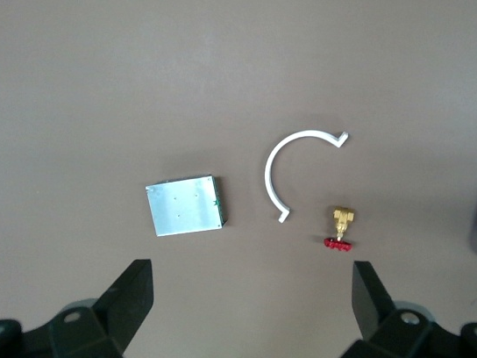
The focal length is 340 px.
Quick one: the flat plate at (184, 204) wider than 5.6 cm? (Y/N)

Y

What horizontal direction, left or right, takes the curved white strip to the flat plate at (184, 204) in this picture?

Left

